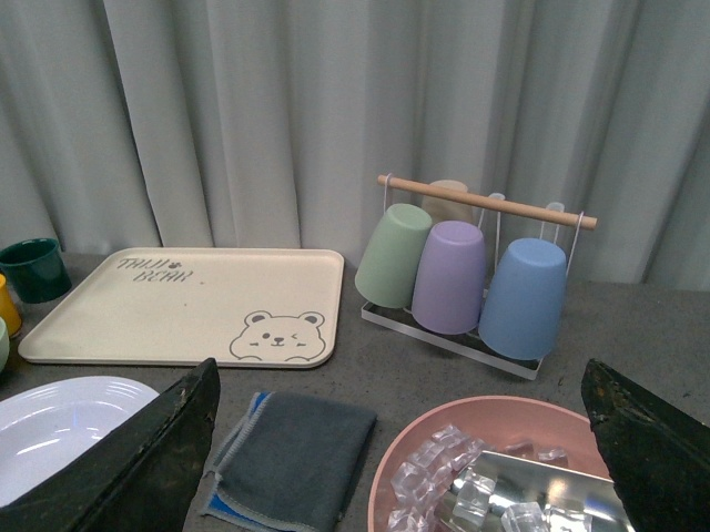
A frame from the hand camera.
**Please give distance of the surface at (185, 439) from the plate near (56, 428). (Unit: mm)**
434

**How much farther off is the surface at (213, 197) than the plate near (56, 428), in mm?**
271

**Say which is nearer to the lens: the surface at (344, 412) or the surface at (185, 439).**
surface at (185, 439)

